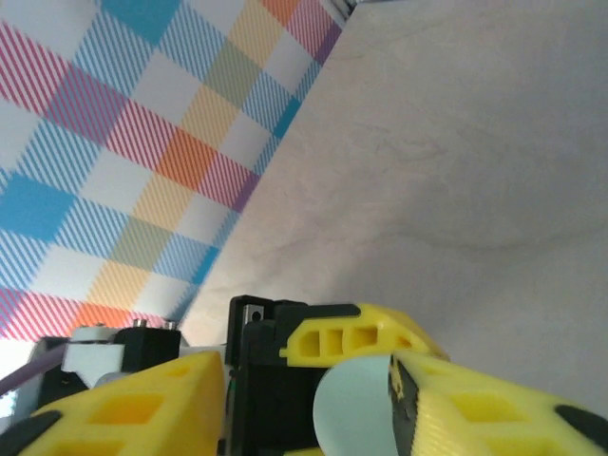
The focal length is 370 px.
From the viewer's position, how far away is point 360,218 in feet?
1.72

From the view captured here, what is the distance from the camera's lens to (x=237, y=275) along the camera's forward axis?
25.95 inches

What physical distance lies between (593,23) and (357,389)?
1.626 ft

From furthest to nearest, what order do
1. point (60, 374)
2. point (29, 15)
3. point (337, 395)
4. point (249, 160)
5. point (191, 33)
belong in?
point (249, 160) → point (191, 33) → point (29, 15) → point (60, 374) → point (337, 395)

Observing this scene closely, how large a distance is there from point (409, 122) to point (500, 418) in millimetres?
506

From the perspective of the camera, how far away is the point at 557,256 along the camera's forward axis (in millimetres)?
354

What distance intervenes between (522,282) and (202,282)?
0.60 meters

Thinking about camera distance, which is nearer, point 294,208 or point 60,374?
point 60,374

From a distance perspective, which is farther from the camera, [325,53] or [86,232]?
[325,53]

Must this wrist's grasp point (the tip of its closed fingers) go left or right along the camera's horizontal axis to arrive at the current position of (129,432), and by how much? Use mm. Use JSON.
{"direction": "left", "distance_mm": 28}

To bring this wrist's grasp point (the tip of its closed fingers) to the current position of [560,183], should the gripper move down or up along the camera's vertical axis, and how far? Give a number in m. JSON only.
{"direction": "up", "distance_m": 0.081}

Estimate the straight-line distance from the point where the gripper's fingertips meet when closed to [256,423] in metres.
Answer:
0.09

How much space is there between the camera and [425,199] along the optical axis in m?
0.47

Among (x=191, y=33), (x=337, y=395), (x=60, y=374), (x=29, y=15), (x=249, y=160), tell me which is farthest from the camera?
(x=249, y=160)

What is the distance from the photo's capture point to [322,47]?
761 millimetres

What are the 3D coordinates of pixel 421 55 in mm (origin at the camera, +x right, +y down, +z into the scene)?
(181, -259, 552)

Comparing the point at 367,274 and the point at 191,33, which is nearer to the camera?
the point at 367,274

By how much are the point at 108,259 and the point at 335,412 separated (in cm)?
62.2

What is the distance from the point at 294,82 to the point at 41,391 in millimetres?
694

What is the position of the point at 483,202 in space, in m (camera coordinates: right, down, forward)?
(0.207, -0.030, 0.419)

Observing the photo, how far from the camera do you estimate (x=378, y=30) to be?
634 millimetres

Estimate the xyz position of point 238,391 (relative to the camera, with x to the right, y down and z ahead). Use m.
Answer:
(-0.028, 0.074, 0.169)

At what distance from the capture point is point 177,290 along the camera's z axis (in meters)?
0.76

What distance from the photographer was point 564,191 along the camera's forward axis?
1.208 ft

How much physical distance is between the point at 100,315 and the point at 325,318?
652 mm

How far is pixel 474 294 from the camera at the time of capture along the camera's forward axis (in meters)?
0.39

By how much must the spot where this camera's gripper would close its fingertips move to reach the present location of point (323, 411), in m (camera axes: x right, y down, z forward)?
(0.007, 0.032, 0.045)
